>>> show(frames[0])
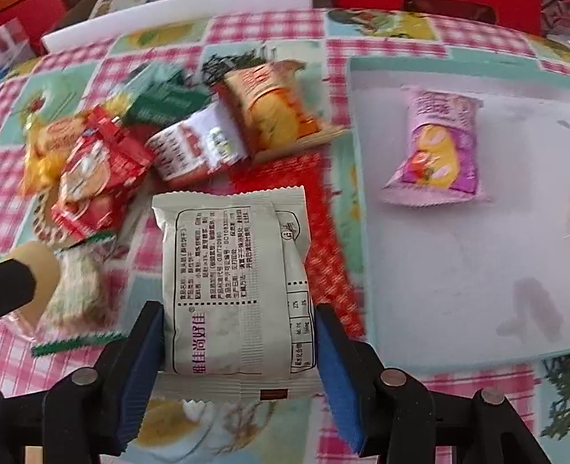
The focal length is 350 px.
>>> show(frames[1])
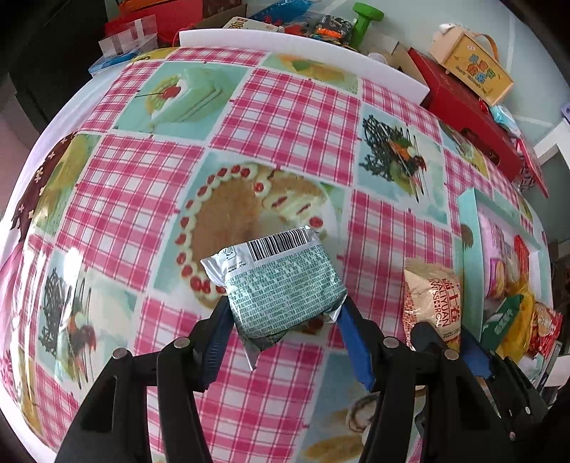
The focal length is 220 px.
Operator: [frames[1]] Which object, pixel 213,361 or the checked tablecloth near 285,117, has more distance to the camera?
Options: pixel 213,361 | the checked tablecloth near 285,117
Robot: the checked tablecloth near 285,117
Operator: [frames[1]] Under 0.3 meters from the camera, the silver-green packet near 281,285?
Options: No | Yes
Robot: Yes
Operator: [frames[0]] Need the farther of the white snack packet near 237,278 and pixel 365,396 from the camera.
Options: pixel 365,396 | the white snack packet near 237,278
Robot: the white snack packet near 237,278
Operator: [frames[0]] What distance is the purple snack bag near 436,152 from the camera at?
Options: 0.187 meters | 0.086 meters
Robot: 0.187 meters
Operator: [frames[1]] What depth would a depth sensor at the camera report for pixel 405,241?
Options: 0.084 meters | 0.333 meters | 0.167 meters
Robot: 0.167 meters
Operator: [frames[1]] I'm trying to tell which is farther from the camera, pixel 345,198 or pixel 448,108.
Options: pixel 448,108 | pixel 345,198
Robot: pixel 448,108
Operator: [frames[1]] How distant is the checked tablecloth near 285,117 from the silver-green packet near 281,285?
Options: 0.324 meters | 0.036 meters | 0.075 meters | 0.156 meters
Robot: 0.156 meters
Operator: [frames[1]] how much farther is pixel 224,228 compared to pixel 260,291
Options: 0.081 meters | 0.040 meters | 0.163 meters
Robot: 0.040 meters
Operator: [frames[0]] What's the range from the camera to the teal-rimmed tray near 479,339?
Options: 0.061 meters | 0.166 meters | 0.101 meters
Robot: 0.166 meters
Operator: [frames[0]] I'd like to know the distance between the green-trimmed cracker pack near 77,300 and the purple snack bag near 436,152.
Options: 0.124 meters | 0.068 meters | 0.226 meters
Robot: 0.226 meters
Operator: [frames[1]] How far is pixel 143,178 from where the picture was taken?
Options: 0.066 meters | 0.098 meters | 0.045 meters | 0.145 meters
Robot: 0.145 meters
